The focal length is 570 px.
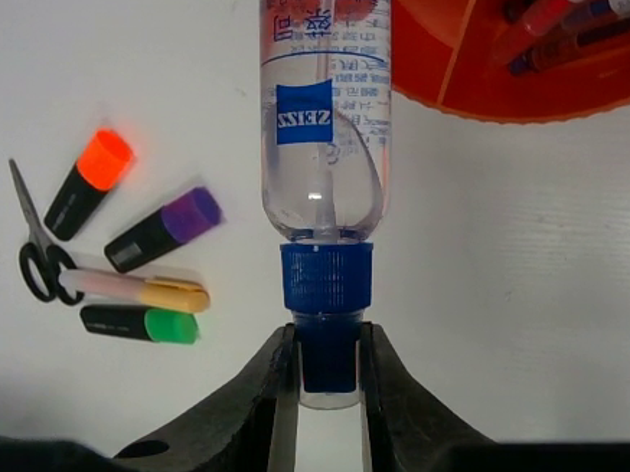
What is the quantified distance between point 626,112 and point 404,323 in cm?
16.2

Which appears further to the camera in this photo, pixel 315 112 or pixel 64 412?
pixel 64 412

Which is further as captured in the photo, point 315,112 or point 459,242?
point 459,242

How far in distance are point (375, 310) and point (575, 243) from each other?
120 mm

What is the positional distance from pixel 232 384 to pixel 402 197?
211 mm

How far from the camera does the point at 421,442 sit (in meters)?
0.07

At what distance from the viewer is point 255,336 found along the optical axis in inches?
15.35

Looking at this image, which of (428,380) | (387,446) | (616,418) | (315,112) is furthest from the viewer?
(428,380)

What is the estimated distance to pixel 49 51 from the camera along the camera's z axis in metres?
0.36

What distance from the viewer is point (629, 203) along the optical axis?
9.79 inches

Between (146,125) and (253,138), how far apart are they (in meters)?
0.07

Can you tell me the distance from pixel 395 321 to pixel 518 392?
81 millimetres

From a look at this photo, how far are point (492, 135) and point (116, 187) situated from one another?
0.25 meters

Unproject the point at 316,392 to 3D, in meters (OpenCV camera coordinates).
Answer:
(0.000, 0.037, 0.134)

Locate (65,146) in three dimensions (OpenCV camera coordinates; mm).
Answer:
(-164, -59, 388)

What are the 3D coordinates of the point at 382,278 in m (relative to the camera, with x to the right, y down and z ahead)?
(0.039, 0.024, 0.324)

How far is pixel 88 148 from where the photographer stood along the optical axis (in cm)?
36.0

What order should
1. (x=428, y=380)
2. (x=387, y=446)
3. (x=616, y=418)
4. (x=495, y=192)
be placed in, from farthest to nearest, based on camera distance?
1. (x=428, y=380)
2. (x=616, y=418)
3. (x=495, y=192)
4. (x=387, y=446)

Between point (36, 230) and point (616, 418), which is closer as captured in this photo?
point (616, 418)

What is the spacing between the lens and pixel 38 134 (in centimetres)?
39.5

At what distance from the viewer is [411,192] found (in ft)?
0.96

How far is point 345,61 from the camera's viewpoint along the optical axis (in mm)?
124

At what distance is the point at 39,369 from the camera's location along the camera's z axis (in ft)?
1.74
